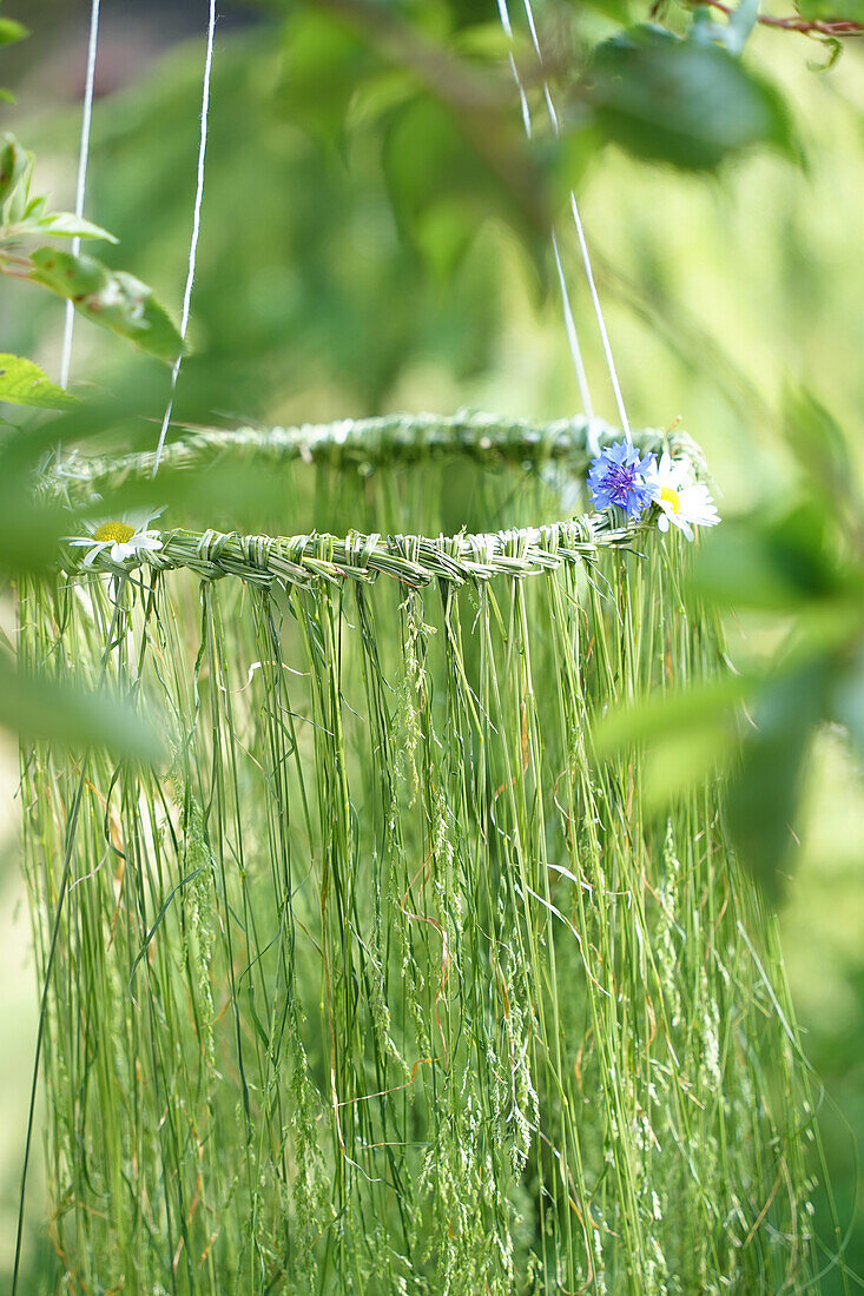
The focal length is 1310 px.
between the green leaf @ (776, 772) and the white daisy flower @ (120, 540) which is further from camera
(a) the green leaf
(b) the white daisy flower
b
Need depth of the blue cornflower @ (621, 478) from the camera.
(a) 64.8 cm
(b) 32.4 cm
a
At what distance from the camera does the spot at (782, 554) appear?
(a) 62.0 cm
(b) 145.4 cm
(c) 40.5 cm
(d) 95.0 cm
c
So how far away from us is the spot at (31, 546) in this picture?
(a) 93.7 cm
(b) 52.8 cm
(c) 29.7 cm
c
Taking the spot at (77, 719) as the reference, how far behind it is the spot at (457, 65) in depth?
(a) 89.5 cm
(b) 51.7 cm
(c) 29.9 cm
b
